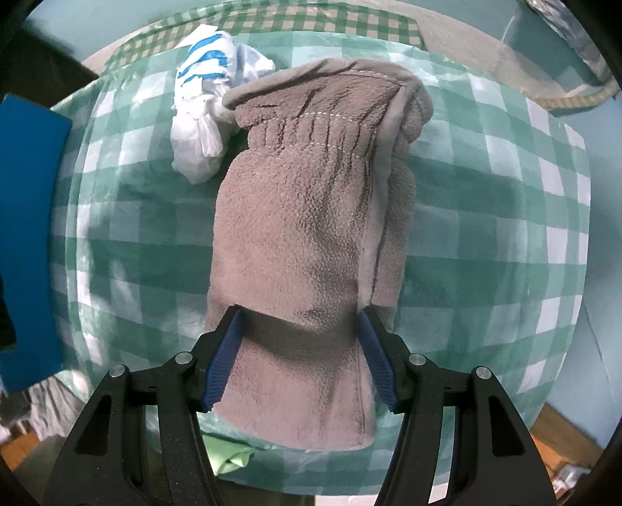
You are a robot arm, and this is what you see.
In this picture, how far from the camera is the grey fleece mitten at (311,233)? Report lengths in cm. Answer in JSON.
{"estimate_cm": 10.1}
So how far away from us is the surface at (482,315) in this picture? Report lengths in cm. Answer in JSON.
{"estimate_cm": 12.4}
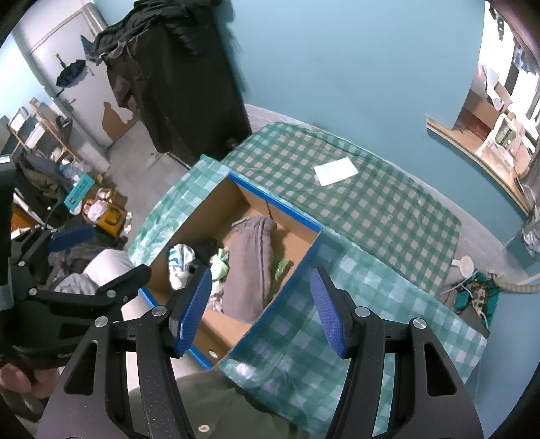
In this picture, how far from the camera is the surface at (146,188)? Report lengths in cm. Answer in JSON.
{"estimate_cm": 160.2}
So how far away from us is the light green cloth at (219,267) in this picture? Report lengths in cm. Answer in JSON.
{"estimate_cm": 38.4}
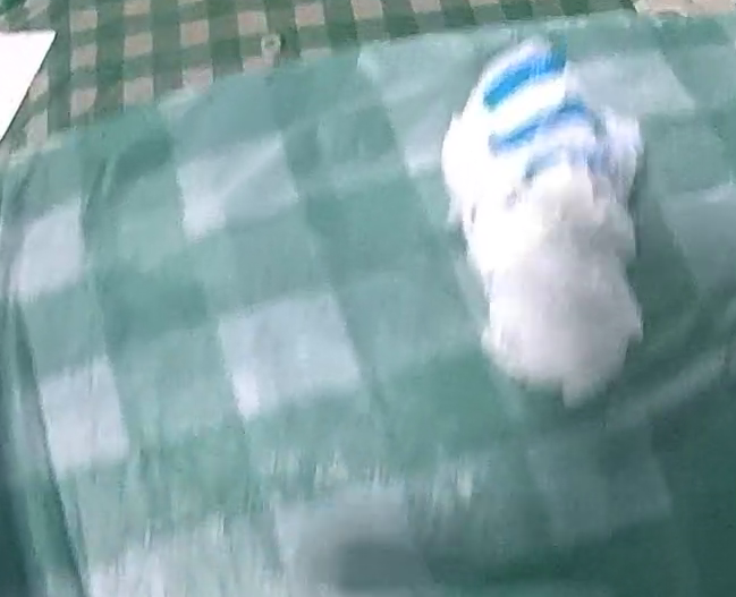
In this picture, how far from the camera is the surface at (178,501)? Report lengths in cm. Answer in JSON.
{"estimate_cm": 18.0}
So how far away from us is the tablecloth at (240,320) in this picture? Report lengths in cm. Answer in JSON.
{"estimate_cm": 19.8}
